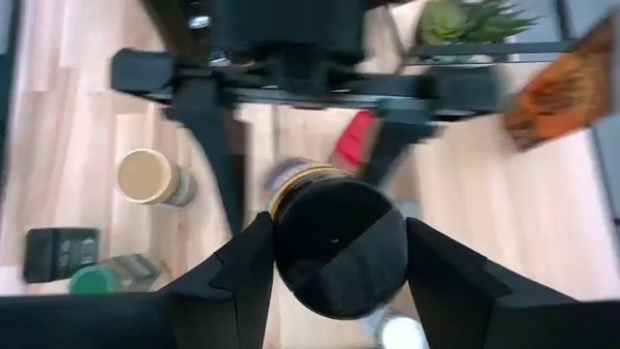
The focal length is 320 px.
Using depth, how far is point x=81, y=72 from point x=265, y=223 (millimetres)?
506 mm

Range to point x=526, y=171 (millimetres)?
327 mm

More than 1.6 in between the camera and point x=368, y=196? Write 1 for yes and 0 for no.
1

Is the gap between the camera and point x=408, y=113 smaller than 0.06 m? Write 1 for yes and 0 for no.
0

